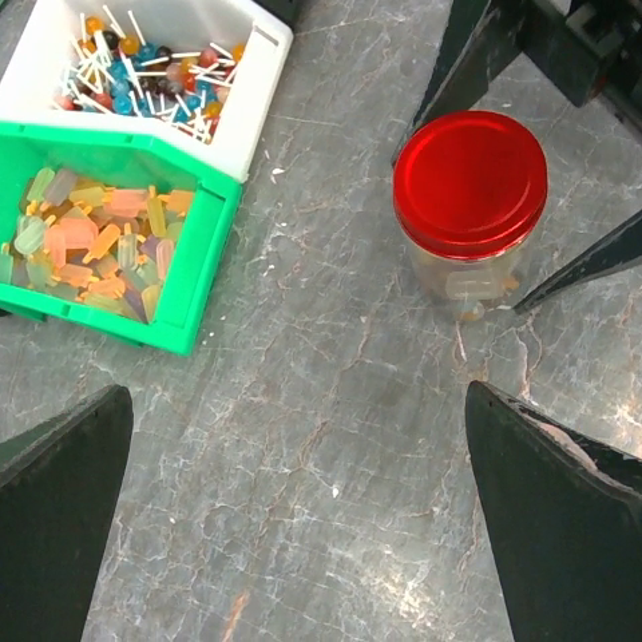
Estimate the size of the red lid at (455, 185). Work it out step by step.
Physical size ≈ 6.0 cm
Edge pixels: (393, 185), (546, 185)
Size in pixels = 546 - 393 = 153 px
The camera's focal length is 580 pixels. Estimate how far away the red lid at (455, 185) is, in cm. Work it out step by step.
Distance from the camera = focal length × physical size / size in pixels = 580 × 6.0 / 153 = 22.7 cm
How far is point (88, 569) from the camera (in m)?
0.116
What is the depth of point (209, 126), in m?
0.400
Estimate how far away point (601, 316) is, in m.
0.324
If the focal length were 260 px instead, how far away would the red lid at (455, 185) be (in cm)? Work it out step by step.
Distance from the camera = focal length × physical size / size in pixels = 260 × 6.0 / 153 = 10.2 cm
